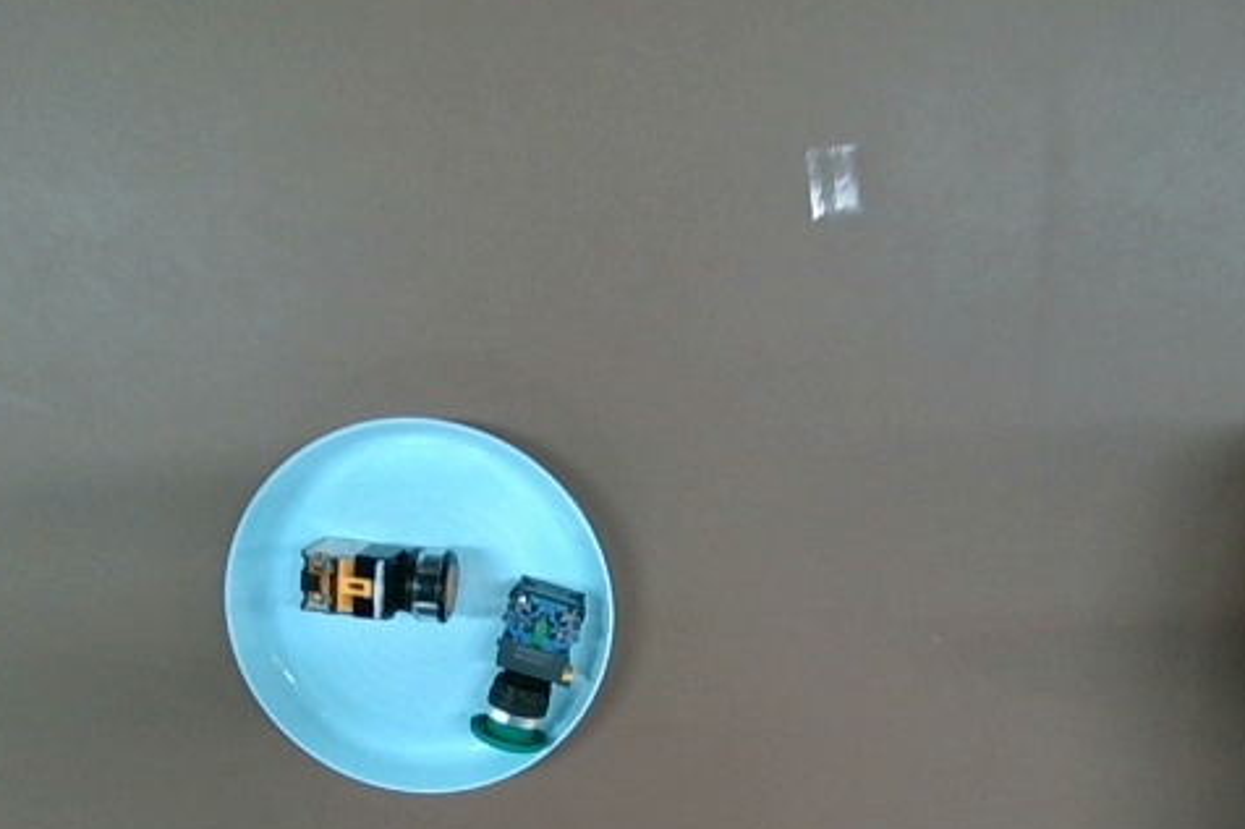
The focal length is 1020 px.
[request] will need to grip the blue plate located at <377, 699>, how wide is it
A rough figure will do. Say it as you would aloud.
[reply] one hundred eighty-four millimetres
[request] Work out how far the blue plate located at <377, 699> is from the camera's viewpoint. A rough figure will do. Say it as you would aloud.
[reply] five hundred five millimetres
